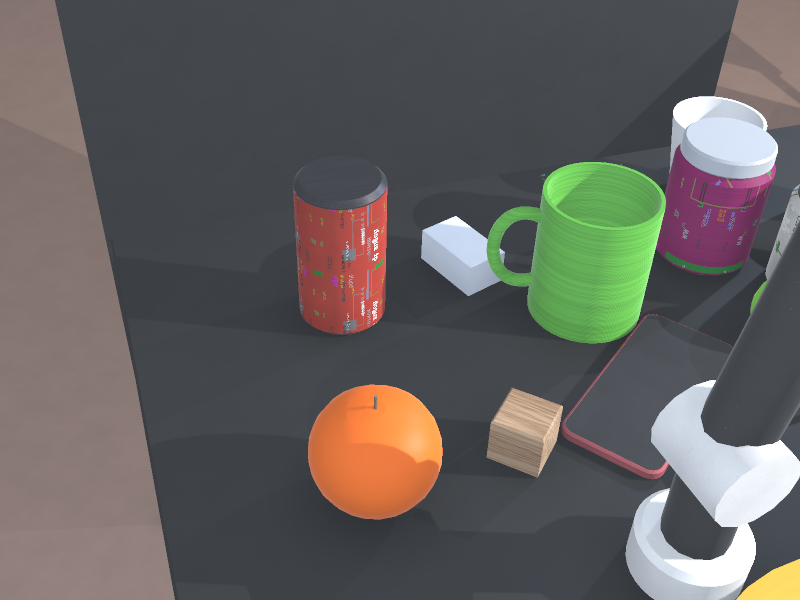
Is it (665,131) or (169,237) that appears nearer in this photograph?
(169,237)

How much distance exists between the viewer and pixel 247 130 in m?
1.139

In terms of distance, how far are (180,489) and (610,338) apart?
0.333 metres

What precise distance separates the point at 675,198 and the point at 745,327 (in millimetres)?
316

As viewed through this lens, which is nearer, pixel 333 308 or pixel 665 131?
pixel 333 308

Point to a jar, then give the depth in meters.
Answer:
(716, 195), 0.741 meters

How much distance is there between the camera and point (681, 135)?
83.0 centimetres

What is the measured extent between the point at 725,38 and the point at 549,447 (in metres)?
0.857

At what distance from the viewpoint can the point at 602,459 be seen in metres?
0.641

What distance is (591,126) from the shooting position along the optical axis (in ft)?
4.277

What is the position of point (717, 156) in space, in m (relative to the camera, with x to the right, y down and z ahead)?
(0.240, -0.109, 0.730)

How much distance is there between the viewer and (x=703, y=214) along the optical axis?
2.478 feet

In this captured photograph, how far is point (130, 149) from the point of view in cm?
110.6

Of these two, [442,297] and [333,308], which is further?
[442,297]

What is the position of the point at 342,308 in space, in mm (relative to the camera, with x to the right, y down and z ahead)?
(-42, 6, 707)

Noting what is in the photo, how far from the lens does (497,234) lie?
71.3 cm

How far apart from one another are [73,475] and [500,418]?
1.170 meters

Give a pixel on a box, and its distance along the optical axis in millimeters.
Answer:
(459, 255), 760 millimeters

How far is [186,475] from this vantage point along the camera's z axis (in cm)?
62.2
